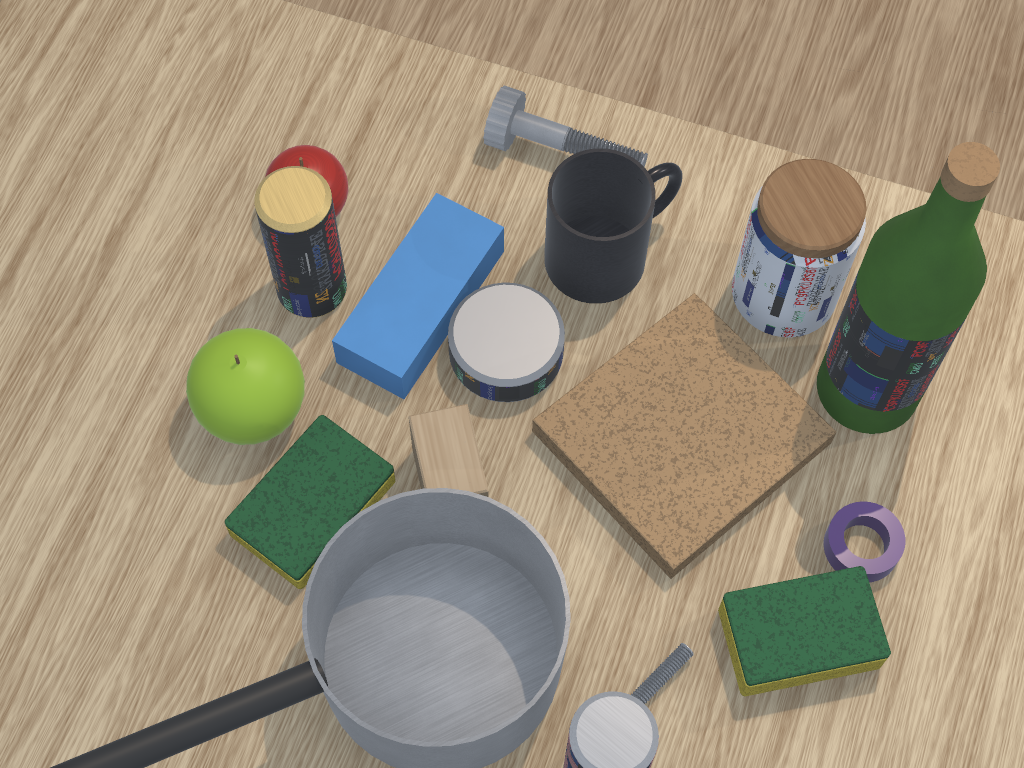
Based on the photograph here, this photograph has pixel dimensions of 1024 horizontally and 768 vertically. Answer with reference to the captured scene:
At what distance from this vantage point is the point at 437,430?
113.7 cm

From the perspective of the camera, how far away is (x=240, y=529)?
1145 millimetres

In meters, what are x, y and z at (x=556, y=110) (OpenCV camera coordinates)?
(0.036, -0.219, 1.326)

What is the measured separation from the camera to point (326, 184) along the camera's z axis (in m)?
1.14

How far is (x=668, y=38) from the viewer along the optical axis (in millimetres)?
2122

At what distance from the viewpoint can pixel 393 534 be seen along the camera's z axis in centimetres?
113.2

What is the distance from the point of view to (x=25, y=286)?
125.5 centimetres

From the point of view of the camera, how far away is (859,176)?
1.30 m

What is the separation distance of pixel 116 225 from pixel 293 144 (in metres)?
0.15

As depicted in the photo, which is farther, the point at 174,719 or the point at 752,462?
the point at 752,462

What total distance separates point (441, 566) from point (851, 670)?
0.29 meters

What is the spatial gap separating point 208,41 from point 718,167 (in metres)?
0.43

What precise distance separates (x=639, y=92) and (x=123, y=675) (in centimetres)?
119.1

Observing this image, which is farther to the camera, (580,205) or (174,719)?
(580,205)

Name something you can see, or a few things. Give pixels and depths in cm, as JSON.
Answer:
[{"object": "block", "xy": [418, 295], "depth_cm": 121.2}]

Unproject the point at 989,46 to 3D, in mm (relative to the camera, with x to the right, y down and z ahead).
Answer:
(610, -431, 2120)

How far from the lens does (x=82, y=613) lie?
114.6 cm

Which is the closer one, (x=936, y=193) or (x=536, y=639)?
(x=936, y=193)
